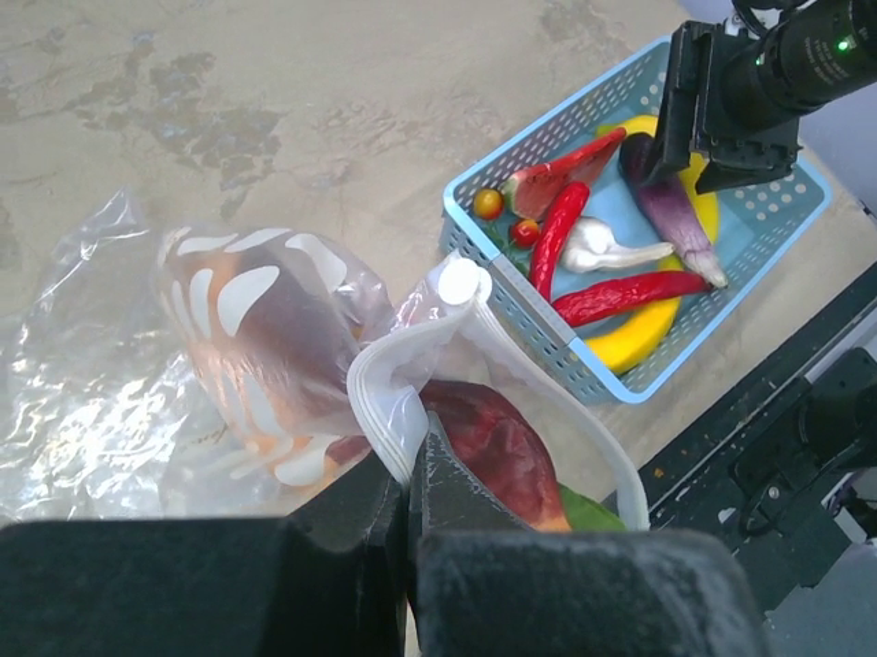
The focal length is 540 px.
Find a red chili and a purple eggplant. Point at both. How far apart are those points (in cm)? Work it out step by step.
Red chili: pixel (604, 300), depth: about 43.5 cm
Purple eggplant: pixel (665, 204), depth: about 47.7 cm
Difference across the image: about 11.2 cm
Depth difference = 47.7 - 43.5 = 4.2 cm
Straight-line distance = sqrt(difference across the image^2 + depth difference^2) = sqrt(11.2^2 + 4.2^2) = 12.0 cm
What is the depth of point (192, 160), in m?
0.449
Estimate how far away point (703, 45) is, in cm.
37.5
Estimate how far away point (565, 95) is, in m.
0.547
